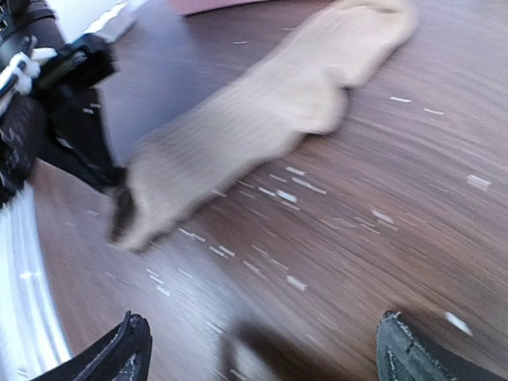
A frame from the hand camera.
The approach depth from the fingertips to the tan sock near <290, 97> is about 11.7 centimetres.
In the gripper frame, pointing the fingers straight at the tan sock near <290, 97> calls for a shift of 1.9 centimetres to the right and 7.4 centimetres up.
